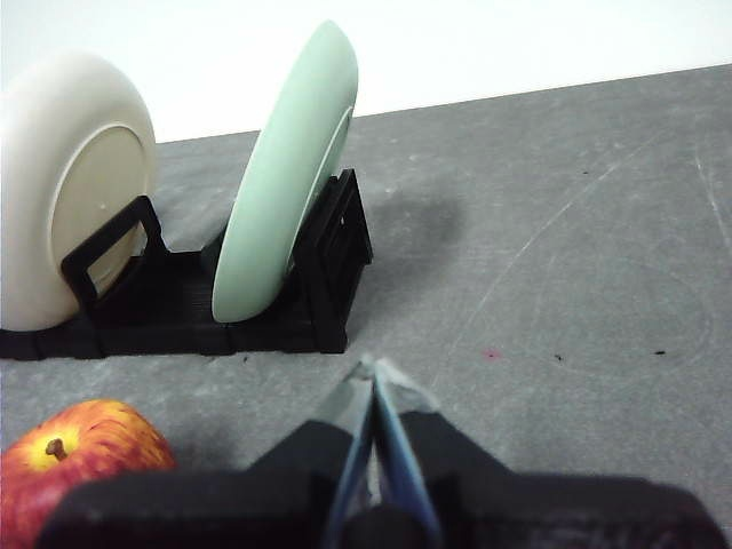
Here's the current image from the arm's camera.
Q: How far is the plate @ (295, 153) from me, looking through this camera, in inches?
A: 9.8
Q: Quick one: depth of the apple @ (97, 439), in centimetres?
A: 21.0
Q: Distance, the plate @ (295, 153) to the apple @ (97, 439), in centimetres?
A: 15.1
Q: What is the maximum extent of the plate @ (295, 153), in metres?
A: 0.176
